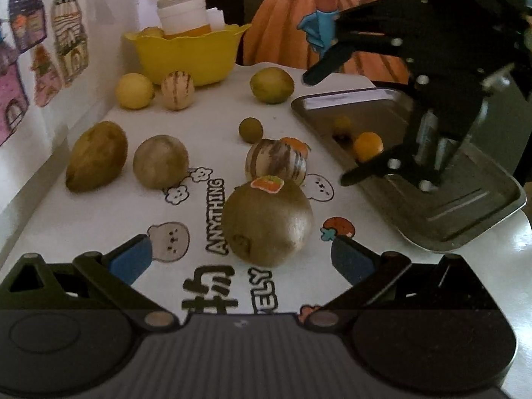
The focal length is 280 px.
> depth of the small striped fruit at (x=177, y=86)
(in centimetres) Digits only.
36.6
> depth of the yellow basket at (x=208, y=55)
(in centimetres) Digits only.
41.0
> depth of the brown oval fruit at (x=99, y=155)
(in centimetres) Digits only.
22.4
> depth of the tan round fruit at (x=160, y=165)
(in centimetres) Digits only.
22.8
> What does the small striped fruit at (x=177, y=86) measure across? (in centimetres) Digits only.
4.6
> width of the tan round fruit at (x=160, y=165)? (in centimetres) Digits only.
4.9
